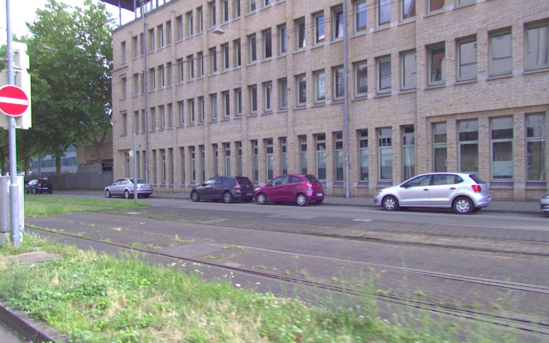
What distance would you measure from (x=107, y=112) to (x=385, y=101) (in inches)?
1402

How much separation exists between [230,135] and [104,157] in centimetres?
2343

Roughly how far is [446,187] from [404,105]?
660 cm

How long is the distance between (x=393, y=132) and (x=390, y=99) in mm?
1580

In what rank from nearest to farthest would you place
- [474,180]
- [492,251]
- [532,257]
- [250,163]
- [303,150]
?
[532,257], [492,251], [474,180], [303,150], [250,163]

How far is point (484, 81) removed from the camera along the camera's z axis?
16.8m

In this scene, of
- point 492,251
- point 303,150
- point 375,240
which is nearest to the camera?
point 492,251

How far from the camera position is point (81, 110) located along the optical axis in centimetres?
3491

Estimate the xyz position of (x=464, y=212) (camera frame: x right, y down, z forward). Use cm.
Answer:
(629, 132, 1310)

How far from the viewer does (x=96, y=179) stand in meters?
37.9

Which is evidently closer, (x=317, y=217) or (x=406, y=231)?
(x=406, y=231)

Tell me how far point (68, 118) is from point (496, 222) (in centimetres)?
3699

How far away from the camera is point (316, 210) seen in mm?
15898

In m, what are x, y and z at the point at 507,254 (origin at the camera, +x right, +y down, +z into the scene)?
(4.03, 1.40, 6.87)

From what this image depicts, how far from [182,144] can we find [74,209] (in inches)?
496

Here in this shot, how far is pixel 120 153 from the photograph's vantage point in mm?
35085

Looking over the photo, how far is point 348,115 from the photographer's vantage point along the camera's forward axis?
20.6 m

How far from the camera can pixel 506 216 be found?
12.5 m

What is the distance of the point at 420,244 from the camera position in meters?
7.89

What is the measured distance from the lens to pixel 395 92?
19225mm

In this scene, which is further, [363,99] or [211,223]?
[363,99]

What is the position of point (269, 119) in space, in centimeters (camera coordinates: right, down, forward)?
(-33, -316, 2404)
